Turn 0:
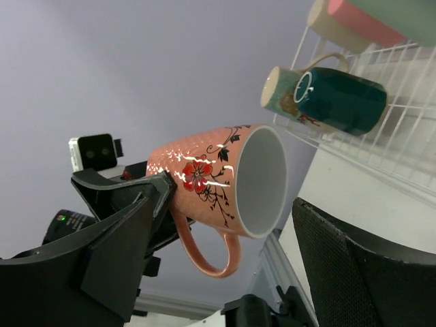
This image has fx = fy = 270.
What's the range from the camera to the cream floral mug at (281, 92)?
I'd say 0.439 m.
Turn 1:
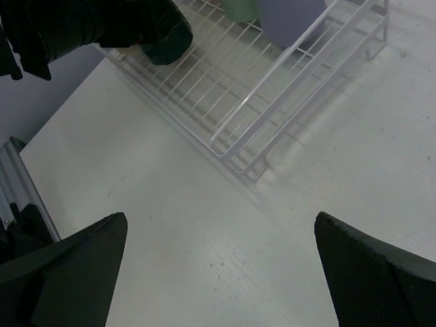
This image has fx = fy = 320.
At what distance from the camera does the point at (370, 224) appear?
I'd estimate 0.352 m.
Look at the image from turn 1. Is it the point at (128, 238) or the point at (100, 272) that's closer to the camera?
The point at (100, 272) is closer.
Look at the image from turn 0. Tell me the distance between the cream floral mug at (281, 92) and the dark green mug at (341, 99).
Straight line: 0.103 m.
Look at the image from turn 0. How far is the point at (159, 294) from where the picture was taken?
About 0.758 m from the camera.
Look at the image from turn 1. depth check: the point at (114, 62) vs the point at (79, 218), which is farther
The point at (114, 62) is deeper.
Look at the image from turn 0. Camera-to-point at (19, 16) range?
Looks like 0.520 m.
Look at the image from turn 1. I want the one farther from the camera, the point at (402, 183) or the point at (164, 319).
The point at (164, 319), I'd say.
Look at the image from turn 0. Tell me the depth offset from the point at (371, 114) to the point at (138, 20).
0.163 m behind.
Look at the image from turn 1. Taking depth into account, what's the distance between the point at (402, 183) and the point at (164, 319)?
It's about 0.334 m.
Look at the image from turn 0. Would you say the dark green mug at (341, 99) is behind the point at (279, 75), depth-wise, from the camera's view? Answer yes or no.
No.
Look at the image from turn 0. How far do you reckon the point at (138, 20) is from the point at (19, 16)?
Around 0.228 m, point to point.
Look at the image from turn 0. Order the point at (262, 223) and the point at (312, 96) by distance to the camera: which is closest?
Should be the point at (262, 223).
